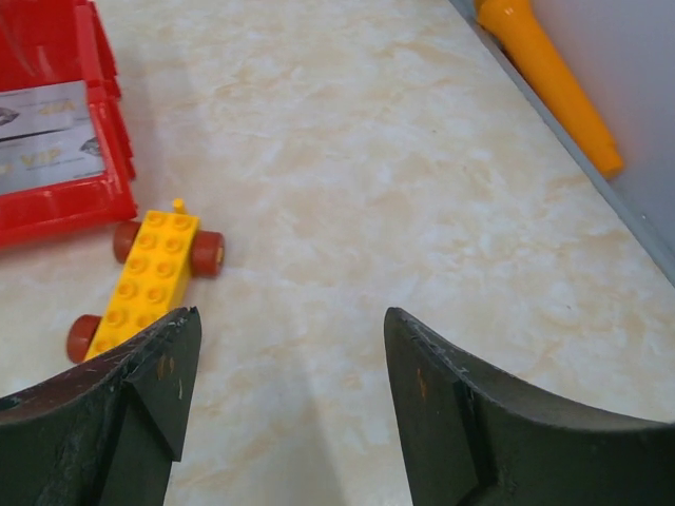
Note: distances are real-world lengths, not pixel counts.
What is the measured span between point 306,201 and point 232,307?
9.2 centimetres

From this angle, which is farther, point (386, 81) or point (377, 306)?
point (386, 81)

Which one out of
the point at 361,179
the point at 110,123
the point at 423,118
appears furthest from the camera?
the point at 423,118

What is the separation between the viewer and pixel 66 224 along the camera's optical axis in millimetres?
252

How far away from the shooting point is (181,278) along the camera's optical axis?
9.75 inches

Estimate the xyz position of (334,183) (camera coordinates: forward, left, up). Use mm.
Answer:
(324, 3, 49)

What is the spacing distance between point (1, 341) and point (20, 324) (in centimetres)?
1.3

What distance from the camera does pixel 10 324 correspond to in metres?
0.247

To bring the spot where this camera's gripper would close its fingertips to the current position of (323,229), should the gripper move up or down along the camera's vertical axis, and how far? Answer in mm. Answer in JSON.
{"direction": "up", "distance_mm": 37}

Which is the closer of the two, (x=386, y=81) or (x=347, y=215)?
(x=347, y=215)

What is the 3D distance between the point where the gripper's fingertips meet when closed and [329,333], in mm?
118

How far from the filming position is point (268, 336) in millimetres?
258

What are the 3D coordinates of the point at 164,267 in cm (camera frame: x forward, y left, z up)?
(24.0, 9.4, -0.8)

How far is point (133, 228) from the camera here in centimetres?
25.9

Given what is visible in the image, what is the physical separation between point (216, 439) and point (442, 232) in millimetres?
188

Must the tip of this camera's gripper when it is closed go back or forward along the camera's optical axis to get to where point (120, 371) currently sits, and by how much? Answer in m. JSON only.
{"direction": "back", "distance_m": 0.060}

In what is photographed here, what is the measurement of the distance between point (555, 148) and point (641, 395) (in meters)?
0.188

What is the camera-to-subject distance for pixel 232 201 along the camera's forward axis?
0.307 m

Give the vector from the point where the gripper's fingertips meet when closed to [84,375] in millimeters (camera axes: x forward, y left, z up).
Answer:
(-63, 33, -3)

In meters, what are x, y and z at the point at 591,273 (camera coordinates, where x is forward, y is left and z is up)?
(0.301, -0.160, -0.013)

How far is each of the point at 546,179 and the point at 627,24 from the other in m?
0.135

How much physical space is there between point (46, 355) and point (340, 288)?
0.561ft

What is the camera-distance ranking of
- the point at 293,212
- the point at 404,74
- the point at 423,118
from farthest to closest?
1. the point at 404,74
2. the point at 423,118
3. the point at 293,212

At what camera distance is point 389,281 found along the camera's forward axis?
284mm

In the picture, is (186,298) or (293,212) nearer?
(186,298)

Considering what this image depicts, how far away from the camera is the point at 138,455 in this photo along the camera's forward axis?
0.288 feet

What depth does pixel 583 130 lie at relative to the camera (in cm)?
40.3
